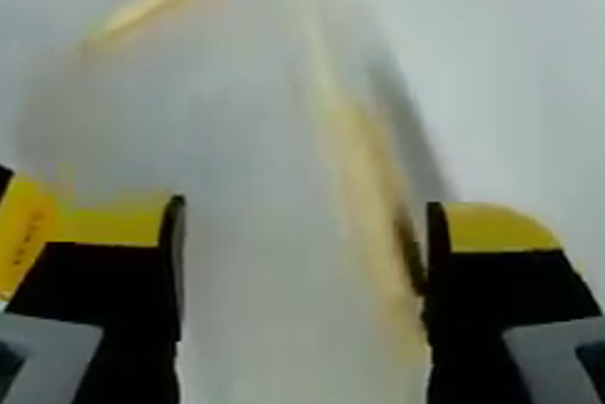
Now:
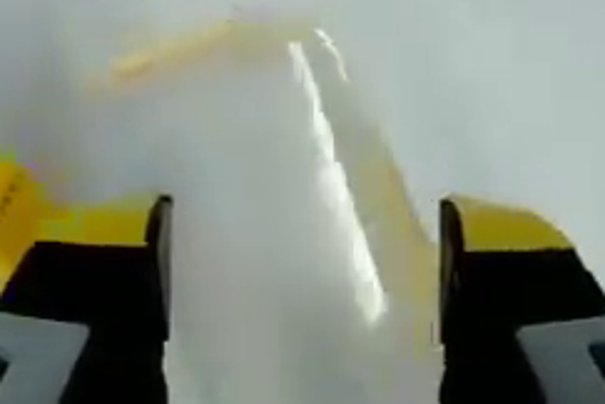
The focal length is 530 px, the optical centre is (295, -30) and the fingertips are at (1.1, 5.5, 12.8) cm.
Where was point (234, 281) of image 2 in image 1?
[245, 250]
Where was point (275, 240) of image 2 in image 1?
[285, 204]
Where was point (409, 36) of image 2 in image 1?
out of view
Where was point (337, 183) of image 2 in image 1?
[346, 134]
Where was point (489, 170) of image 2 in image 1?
[521, 99]
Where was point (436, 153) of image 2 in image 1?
[456, 89]
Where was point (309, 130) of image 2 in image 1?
[317, 74]
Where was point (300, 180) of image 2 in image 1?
[308, 132]
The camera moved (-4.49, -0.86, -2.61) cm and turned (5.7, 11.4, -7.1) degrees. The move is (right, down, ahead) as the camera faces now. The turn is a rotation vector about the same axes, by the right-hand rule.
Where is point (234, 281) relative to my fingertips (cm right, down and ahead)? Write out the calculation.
In image 1: (245, 250)
Lens distortion: significant, but it mostly cancels in the depth
Without the rotation = (245, 250) rotated by (-5.7, -11.4, 7.1) degrees = (86, 321)
Shift in x = 86 − 234 = -148 px
Pixels from centre = 86 − 295 = -209 px
Depth = (focal length × move right − pixels from centre × move ahead) / shift = (530 × (-4.49) − (-209) × (-2.61)) / (-148) = (-2379.7 − 545.49) / (-148) = -2925.19 / (-148) = 19.8 cm
Right of the camera ≈ -2.6 cm
Down from the camera ≈ 13.4 cm
From the fingertips = (right, down, depth) − fingertips = (-2.6, 13.4, 19.8) − (1.1, 5.5, 12.8) = (-3.7, 7.9, 7.0) cm
Between the fingers? no
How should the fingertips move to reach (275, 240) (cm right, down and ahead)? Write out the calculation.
In image 1: (285, 204)
Lens distortion: significant, but it mostly cancels in the depth
Without the rotation = (285, 204) rotated by (-5.7, -11.4, 7.1) degrees = (139, 268)
Shift in x = 139 − 275 = -136 px
Pixels from centre = 139 − 295 = -156 px
Depth = (focal length × move right − pixels from centre × move ahead) / shift = (530 × (-4.49) − (-156) × (-2.61)) / (-136) = (-2379.7 − 407.16) / (-136) = -2786.86 / (-136) = 20.5 cm
Right of the camera ≈ -0.9 cm
Down from the camera ≈ 11.5 cm
From the fingertips = (right, down, depth) − fingertips = (-0.9, 11.5, 20.5) − (1.1, 5.5, 12.8) = (-2.0, 6.0, 7.7) cm
Between the fingers? no
